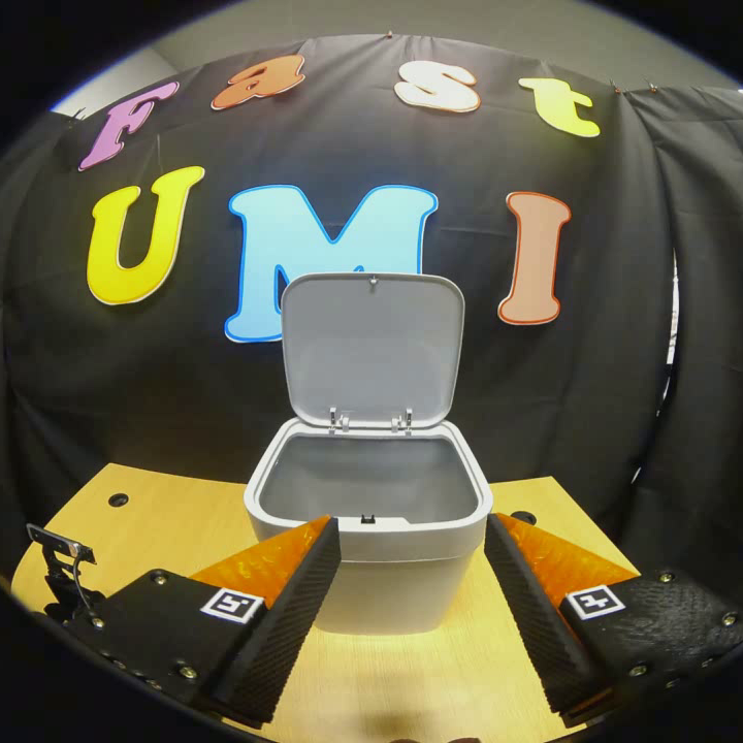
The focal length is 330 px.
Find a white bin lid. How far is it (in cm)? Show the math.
Location: (373, 323)
Endpoints: (283, 349), (459, 349)
Size in pixels = 459 - 283 = 176 px
Physical size ~ 18.6 cm
Depth = focal length * physical size / size in pixels = 330 * 18.6 / 176 = 34.9 cm
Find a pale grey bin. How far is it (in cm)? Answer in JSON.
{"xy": [368, 460], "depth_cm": 39.4}
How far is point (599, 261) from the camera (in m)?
0.549
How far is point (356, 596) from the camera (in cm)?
24.3
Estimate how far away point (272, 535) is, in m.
0.209
